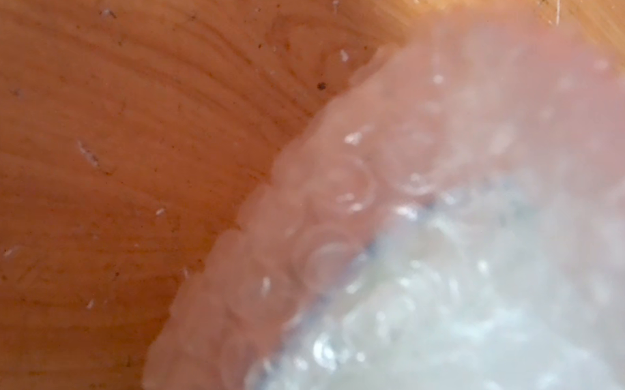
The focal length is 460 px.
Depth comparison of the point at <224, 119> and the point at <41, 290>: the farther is the point at <224, 119>.
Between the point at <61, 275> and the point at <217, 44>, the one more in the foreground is the point at <61, 275>.
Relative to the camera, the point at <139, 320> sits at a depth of 10.4 centimetres.
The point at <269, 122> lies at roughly 12.7 centimetres from the camera.
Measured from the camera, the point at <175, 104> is 10.8 centimetres away.
